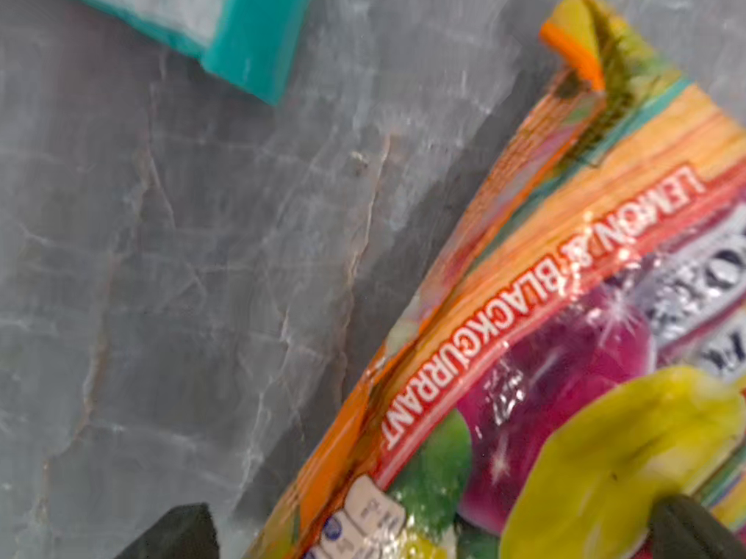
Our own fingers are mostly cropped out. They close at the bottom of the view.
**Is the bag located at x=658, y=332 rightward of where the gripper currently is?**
Yes

